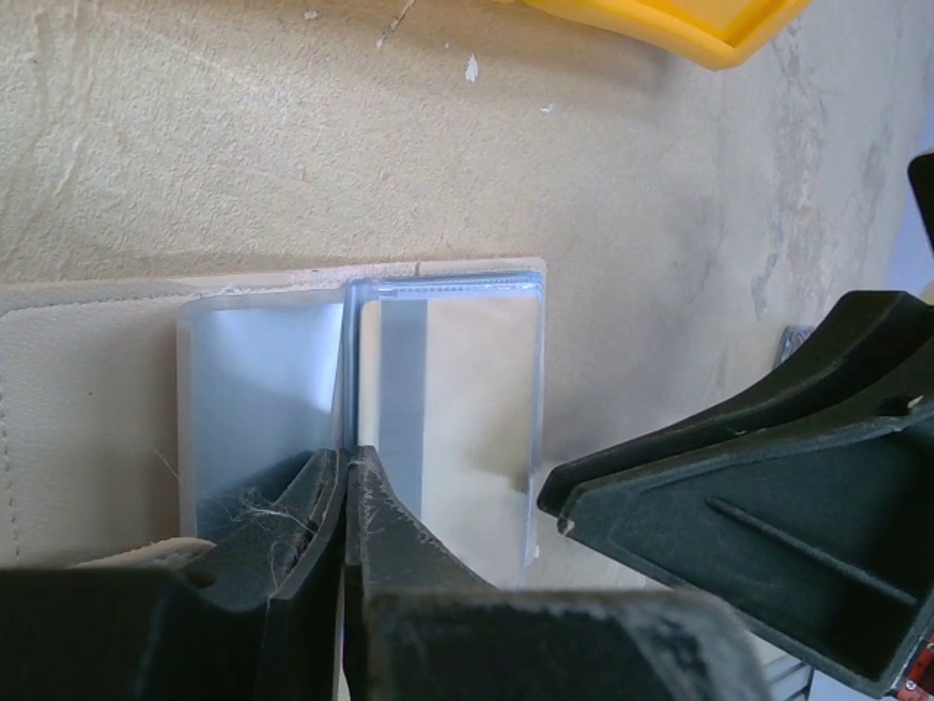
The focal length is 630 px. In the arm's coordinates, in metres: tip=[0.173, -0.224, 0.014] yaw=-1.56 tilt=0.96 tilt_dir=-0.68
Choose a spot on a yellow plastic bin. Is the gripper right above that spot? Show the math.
Yellow plastic bin: at (712, 29)
Going straight down, the gripper lands at: (328, 455)
Gap right in the picture ~ 0.117 m
Gap up in the picture ~ 0.117 m
Picture right, in the arm's axes = (cos(yaw), sin(yaw)) = (cos(-1.56), sin(-1.56)) = (0.011, -1.000)
Picture up, in the arm's axes = (-sin(yaw), cos(yaw)) = (1.000, 0.011)
Move = gap right * picture right + gap up * picture up = 0.117 * (0.011, -1.000) + 0.117 * (1.000, 0.011) = (0.118, -0.116) m
Target = tip + move = (0.173, -0.224) + (0.118, -0.116) = (0.291, -0.340) m
Length of the move = sqrt(0.118**2 + (-0.116)**2) = 0.165 m
Lined up (within 0.02 m)? 0.165 >= 0.02, so no
